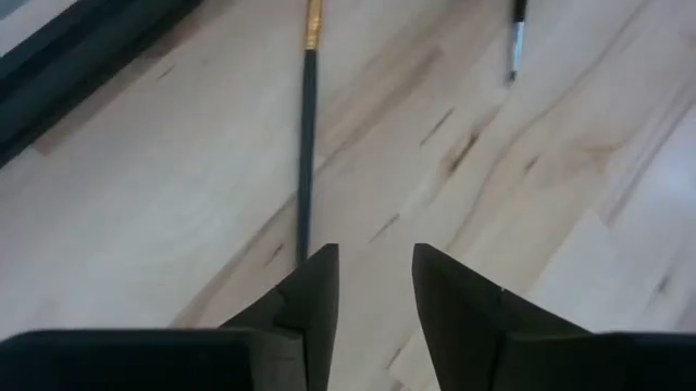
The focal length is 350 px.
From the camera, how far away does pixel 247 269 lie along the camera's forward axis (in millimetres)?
164

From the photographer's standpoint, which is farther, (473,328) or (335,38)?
(335,38)

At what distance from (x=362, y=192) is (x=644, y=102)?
198 mm

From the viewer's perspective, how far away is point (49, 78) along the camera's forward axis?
136 millimetres

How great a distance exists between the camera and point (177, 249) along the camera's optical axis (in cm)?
15.8

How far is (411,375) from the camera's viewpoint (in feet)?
0.58

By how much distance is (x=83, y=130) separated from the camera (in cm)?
15.2

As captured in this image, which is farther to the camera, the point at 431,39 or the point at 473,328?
the point at 431,39

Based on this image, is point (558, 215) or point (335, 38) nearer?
point (335, 38)

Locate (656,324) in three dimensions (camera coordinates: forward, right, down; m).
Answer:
(0.215, 0.189, 0.077)

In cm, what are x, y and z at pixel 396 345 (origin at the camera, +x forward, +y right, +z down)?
(17.7, 2.3, 7.4)

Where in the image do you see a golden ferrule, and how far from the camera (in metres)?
[313, 25], 0.178 metres

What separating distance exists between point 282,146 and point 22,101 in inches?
3.97

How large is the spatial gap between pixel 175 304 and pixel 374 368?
0.10m

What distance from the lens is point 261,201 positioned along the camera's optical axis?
16.7cm

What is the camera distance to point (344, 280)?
0.570 ft

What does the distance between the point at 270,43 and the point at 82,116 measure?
0.09 metres

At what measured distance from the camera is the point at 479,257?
0.19m
